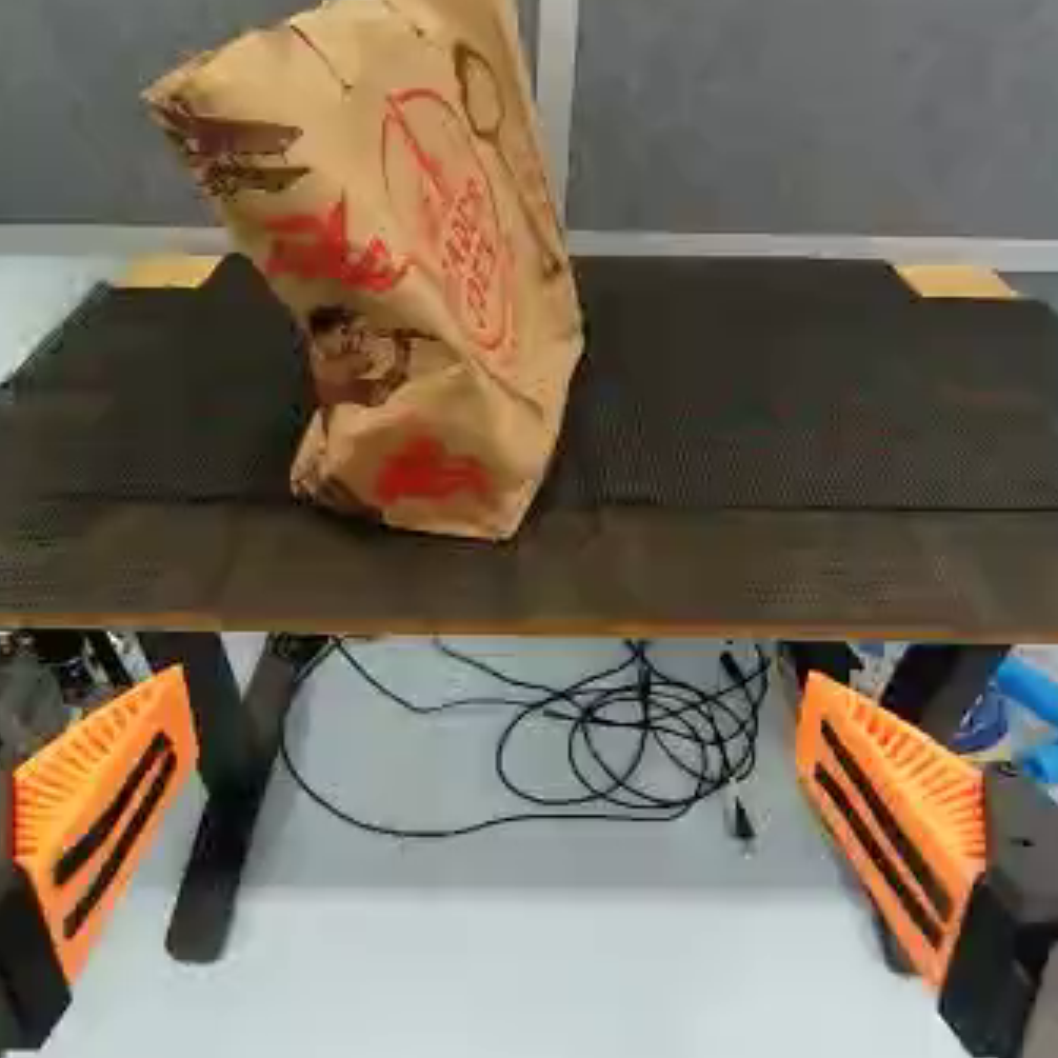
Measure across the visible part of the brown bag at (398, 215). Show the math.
Actual size ≈ 34.2 cm
Edges: (320, 8), (516, 528)
Size in the image = √((516 − 320)² + (528 − 8)²) = 556 px
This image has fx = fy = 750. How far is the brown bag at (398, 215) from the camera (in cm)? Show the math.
Distance = focal length × actual size / size in the image = 750 × 34.2 / 556 = 46.1 cm
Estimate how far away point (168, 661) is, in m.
0.81
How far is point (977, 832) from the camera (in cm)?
12.5
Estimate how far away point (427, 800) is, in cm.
110.1
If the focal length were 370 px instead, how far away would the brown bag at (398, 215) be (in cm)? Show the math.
Distance = focal length × actual size / size in the image = 370 × 34.2 / 556 = 22.8 cm
